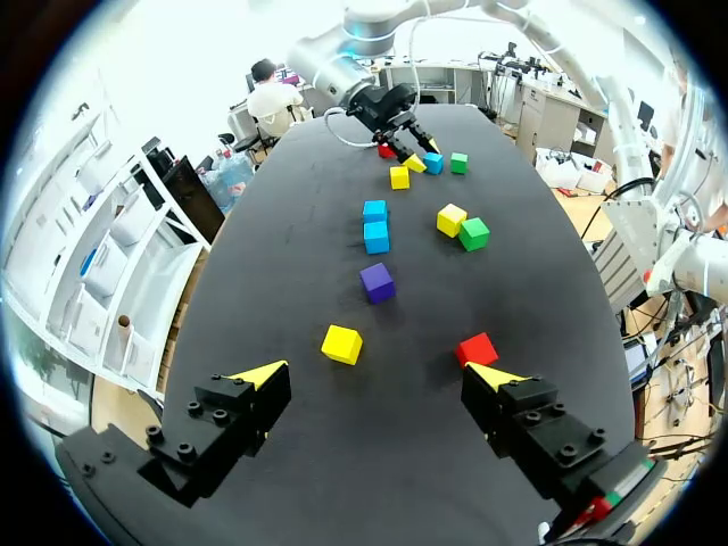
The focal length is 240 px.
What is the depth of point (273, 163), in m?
0.556
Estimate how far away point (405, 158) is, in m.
0.388
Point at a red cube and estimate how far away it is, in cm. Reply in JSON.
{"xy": [476, 349], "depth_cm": 20.8}
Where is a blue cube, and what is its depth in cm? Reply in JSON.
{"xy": [375, 230], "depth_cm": 31.0}
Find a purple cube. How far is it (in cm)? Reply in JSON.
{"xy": [378, 281], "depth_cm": 26.6}
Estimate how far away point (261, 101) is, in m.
1.440
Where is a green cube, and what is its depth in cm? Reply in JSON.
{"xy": [473, 236], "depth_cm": 28.4}
